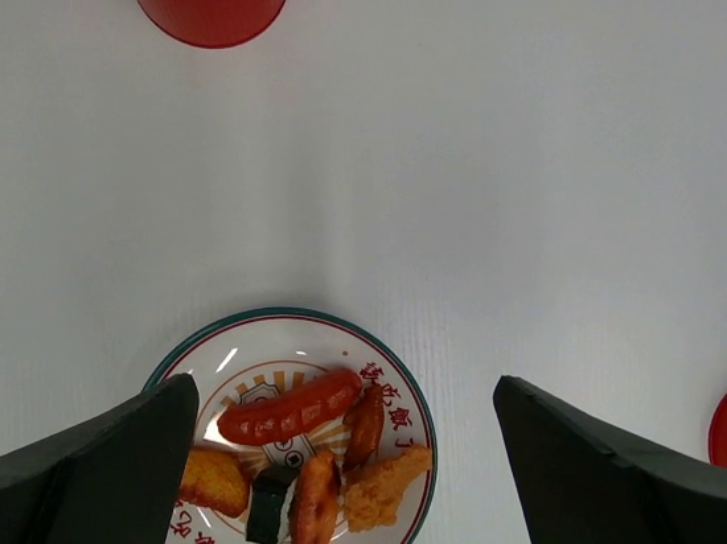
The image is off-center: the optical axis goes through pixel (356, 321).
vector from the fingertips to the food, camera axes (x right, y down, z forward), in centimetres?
(-4.0, 3.4, 17.2)

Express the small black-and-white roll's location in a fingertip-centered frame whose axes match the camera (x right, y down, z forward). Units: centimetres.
(-4.8, 8.7, 15.4)

